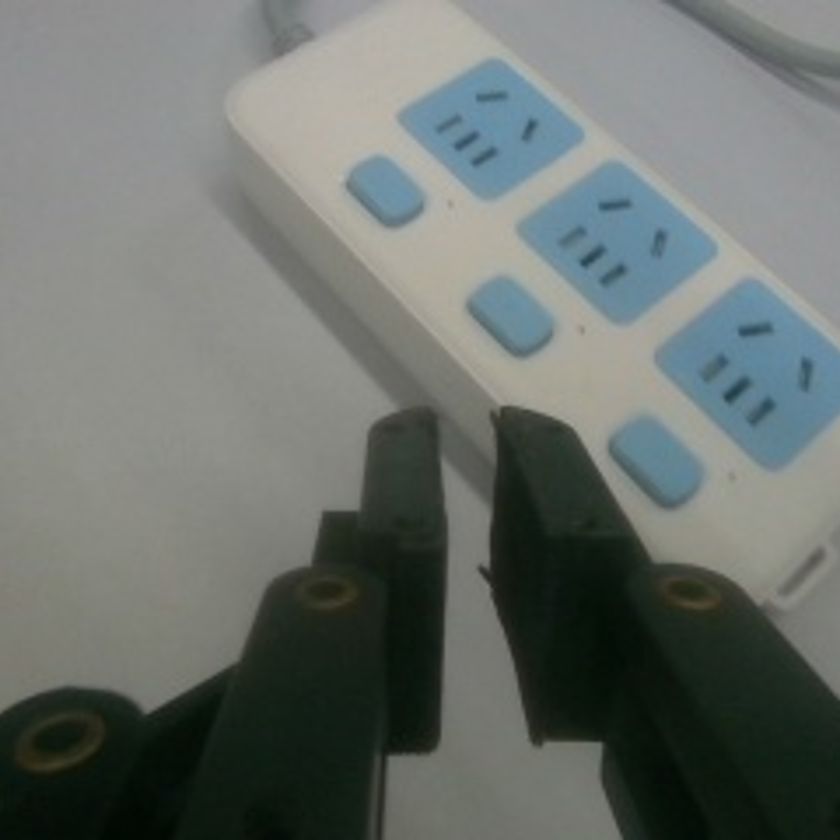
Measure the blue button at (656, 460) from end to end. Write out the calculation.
Actual size ≈ 1.9 cm
Edge pixels: (623, 427), (692, 496)
Size in the image = √((692 - 623)² + (496 - 427)²) = 98 px
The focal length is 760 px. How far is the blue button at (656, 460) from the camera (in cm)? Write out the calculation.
Distance = focal length · actual size / size in the image = 760 · 1.9 / 98 = 14.7 cm
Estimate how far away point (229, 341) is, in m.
0.191
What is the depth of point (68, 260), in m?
0.199
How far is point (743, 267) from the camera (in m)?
0.170
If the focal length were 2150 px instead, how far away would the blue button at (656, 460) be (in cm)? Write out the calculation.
Distance = focal length · actual size / size in the image = 2150 · 1.9 / 98 = 41.7 cm
